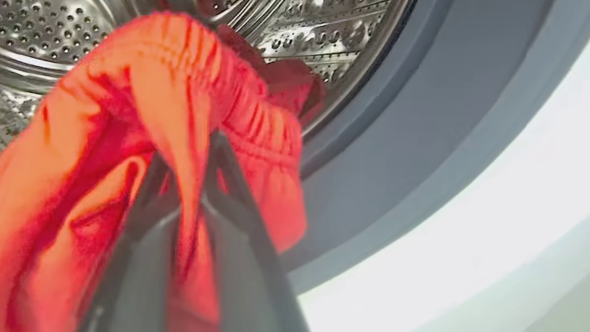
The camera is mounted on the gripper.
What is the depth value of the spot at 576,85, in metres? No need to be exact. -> 0.20 metres or so.
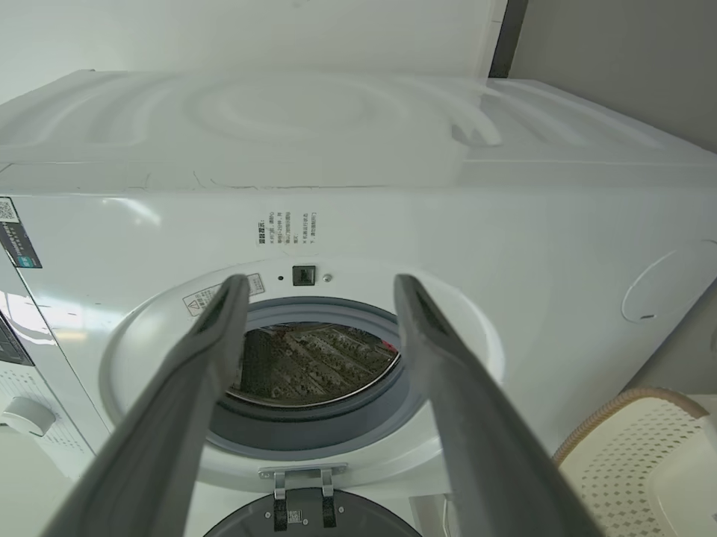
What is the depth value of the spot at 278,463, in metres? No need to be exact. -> 0.58 metres or so.
